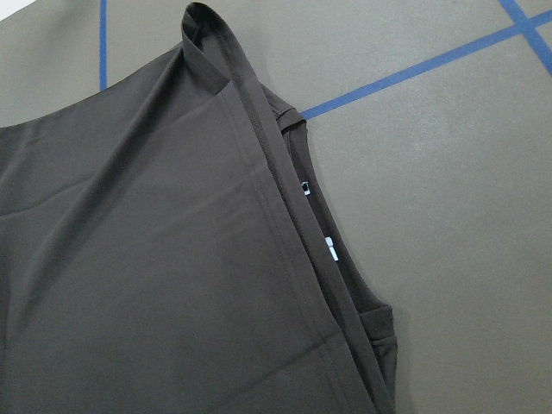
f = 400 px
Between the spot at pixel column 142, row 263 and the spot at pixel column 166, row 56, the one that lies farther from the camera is the spot at pixel column 166, row 56.
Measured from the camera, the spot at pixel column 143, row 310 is 329 mm away.
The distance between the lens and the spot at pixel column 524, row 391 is 223 mm.
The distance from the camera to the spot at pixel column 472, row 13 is 328 mm.
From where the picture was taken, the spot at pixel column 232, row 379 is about 282 mm away.
